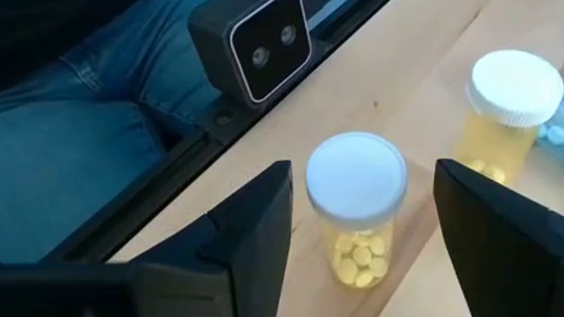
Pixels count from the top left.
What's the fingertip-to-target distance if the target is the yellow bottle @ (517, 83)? 5.4 cm
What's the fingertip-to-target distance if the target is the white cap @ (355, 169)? 0.5 cm
